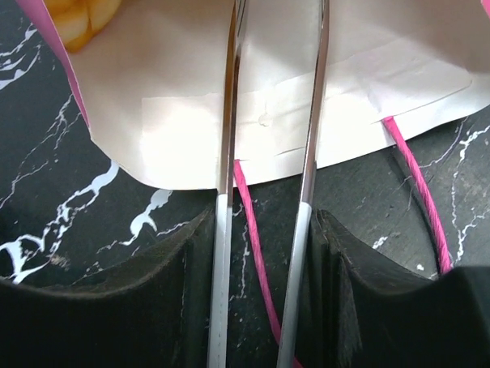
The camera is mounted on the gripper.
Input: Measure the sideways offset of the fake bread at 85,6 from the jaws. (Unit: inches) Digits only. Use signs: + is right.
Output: -2.8
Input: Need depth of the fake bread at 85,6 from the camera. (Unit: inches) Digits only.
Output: 5.6
